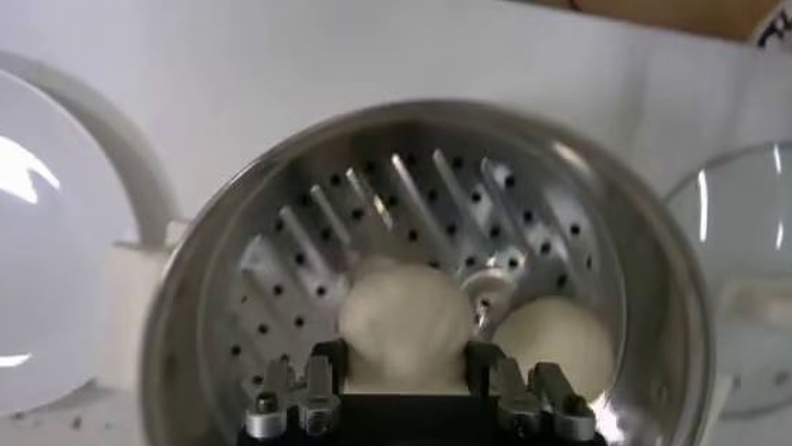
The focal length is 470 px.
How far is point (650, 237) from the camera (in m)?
0.254
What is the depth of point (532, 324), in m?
0.284
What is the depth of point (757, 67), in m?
0.435
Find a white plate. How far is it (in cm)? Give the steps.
Pixel: (29, 213)
Edges: (30, 85), (30, 408)
Apparent size = 408 - 85 = 323 px
Real size ≈ 29.5 cm
Distance = focal length * real size / apparent size = 470 * 29.5 / 323 = 42.9 cm
